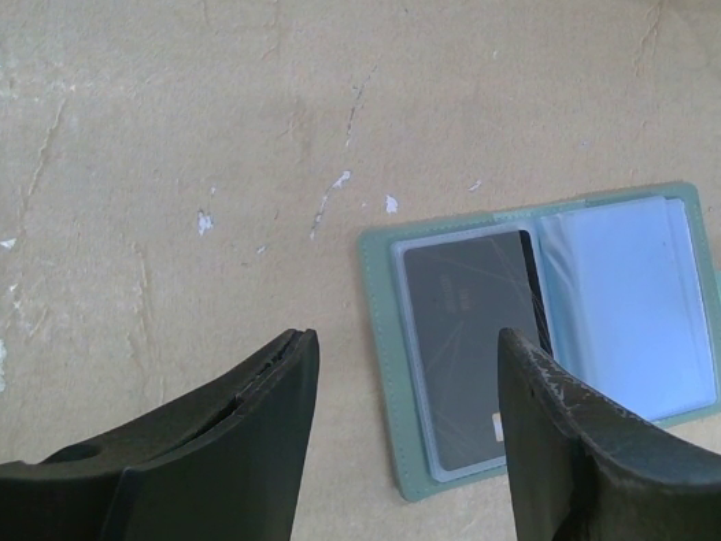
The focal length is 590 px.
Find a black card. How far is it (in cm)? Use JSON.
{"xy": [473, 296], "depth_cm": 23.2}
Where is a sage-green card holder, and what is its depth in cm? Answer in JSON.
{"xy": [587, 271], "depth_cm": 24.5}
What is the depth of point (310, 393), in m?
0.14
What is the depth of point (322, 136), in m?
0.23
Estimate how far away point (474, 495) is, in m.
0.23
